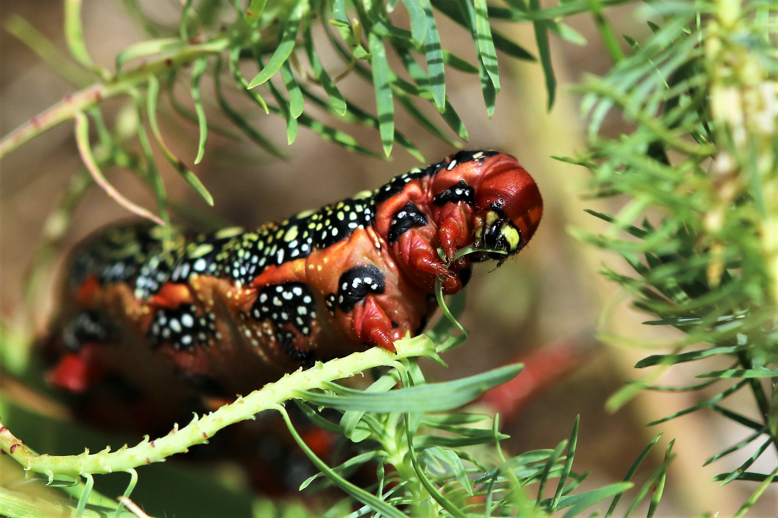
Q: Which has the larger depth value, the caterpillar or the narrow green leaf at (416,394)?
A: The caterpillar, it's more distant.
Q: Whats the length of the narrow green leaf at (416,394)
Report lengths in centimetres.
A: It comes to about 1.7 centimetres.
